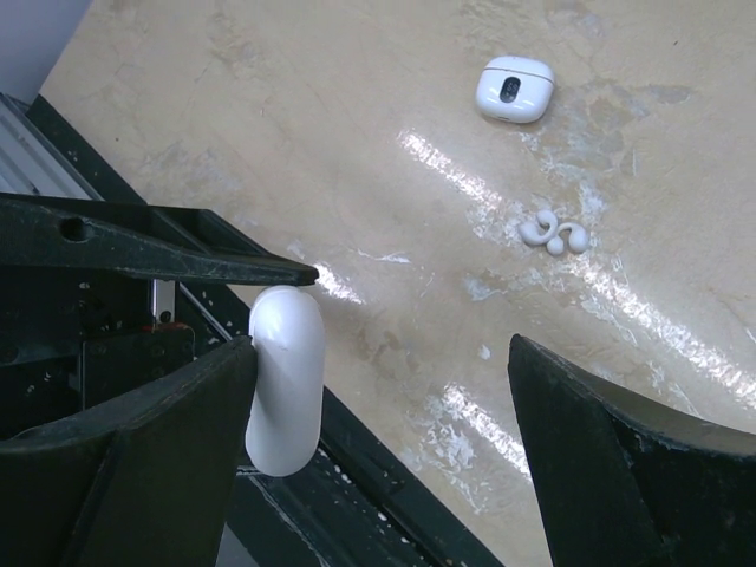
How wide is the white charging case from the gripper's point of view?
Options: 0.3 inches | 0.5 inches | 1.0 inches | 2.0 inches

2.0 inches

